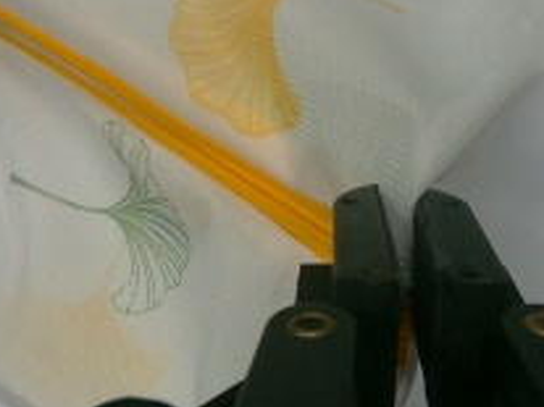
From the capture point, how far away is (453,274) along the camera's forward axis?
74 mm

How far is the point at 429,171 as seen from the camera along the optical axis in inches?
4.27

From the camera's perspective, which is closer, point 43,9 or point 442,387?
point 442,387

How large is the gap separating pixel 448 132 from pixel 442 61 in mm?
37

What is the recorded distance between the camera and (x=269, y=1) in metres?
0.151

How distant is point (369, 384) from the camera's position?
7.8 centimetres

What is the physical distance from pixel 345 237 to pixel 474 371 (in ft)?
0.087

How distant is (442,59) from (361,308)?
9.1cm

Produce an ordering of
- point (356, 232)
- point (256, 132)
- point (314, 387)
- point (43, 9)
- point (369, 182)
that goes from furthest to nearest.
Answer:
point (43, 9), point (256, 132), point (369, 182), point (356, 232), point (314, 387)

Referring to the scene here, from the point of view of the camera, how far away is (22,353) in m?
0.173

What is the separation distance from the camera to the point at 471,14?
0.524ft

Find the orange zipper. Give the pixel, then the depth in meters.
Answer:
[172,135], 0.165 meters

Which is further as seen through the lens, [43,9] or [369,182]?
[43,9]

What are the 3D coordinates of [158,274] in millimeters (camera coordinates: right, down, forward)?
(-31, 20, 166)

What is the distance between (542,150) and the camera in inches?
6.47

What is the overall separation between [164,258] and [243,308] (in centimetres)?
3.4

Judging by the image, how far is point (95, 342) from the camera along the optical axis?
0.168m

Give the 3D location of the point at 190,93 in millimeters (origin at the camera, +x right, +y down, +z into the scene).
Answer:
(-21, -29, 156)
